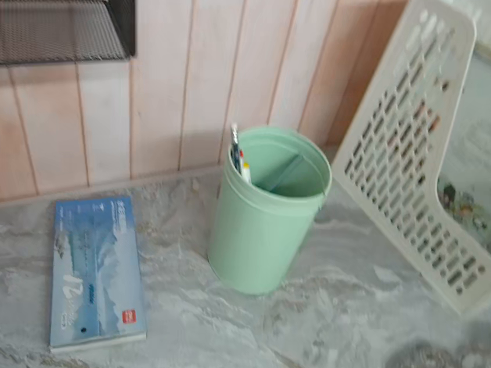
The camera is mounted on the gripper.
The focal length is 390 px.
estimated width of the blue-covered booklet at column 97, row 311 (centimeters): 9.4
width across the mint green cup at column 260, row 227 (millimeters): 94
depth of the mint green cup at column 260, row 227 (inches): 15.2
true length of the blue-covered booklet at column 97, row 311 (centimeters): 17.1
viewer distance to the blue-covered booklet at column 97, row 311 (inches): 16.1
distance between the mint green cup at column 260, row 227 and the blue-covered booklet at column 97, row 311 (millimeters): 188
